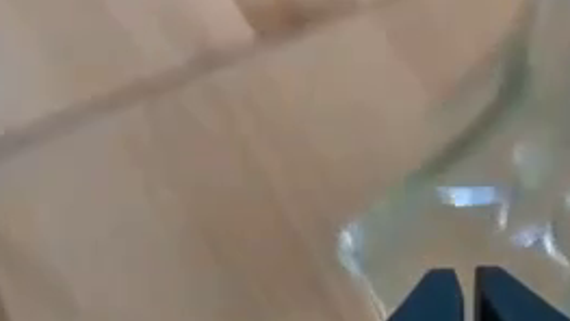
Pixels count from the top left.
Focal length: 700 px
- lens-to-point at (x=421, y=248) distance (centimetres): 18
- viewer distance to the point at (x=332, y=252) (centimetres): 18
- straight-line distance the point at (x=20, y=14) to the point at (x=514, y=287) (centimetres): 23
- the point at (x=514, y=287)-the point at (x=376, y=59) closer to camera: point at (x=514, y=287)
